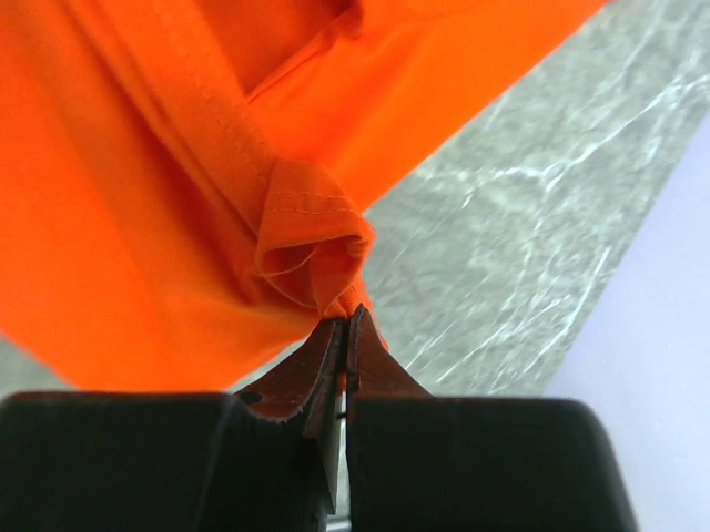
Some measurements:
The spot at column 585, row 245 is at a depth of 16.0 in.
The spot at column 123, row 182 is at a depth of 6.6 in.
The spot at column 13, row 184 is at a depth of 6.2 in.
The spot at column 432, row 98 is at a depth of 9.3 in.
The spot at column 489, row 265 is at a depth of 13.4 in.
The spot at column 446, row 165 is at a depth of 10.9 in.
